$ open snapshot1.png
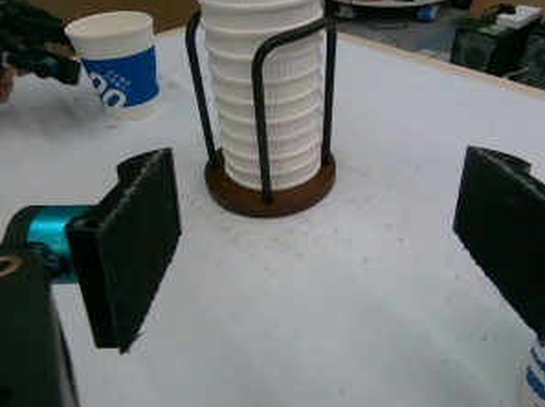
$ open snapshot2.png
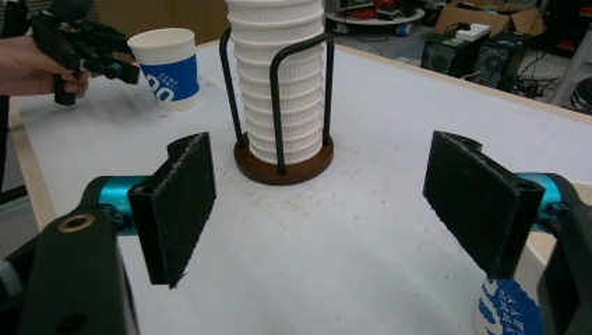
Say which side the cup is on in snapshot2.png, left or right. left
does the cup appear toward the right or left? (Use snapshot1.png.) left
